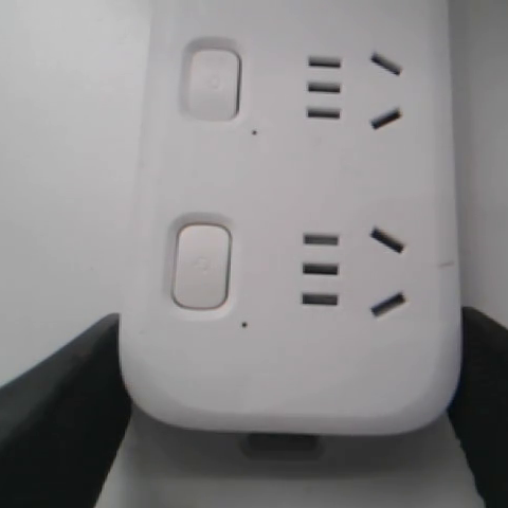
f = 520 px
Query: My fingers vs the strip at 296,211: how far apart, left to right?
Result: 0.1 cm to the right.
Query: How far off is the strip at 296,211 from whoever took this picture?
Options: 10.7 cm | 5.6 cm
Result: 10.7 cm
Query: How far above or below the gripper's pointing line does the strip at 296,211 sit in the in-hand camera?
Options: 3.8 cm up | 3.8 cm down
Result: 3.8 cm up
